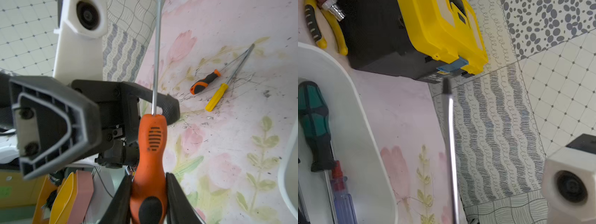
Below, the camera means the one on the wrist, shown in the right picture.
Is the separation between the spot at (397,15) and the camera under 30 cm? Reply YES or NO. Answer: NO
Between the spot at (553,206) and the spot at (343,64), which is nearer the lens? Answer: the spot at (553,206)
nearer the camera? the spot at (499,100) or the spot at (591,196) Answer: the spot at (591,196)
